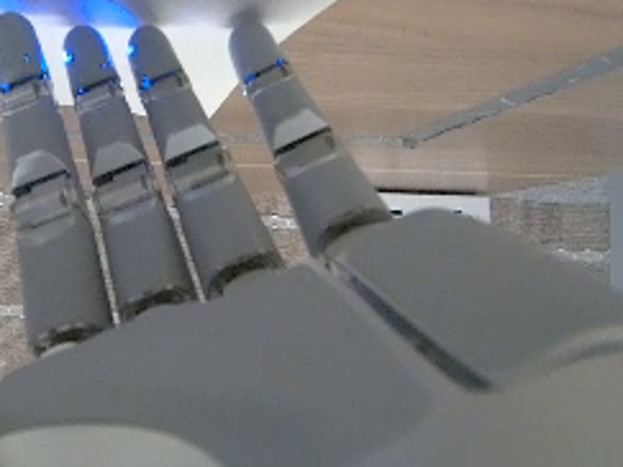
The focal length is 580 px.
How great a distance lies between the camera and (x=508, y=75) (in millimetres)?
269

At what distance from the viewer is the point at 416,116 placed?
32.8 cm

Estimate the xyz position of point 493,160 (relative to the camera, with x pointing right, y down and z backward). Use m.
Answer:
(0.123, -0.052, -0.479)

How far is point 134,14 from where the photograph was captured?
5.73 inches

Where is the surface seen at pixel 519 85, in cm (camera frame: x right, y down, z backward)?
(8.4, -6.1, -28.6)

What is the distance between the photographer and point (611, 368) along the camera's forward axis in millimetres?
62

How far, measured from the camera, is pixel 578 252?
0.79m

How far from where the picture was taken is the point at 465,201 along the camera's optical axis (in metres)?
0.66

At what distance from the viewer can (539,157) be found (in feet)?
1.56

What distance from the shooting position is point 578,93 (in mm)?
305

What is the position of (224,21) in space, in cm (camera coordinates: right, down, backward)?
(-2.4, -5.5, -15.9)

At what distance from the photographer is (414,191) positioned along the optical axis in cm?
61.9
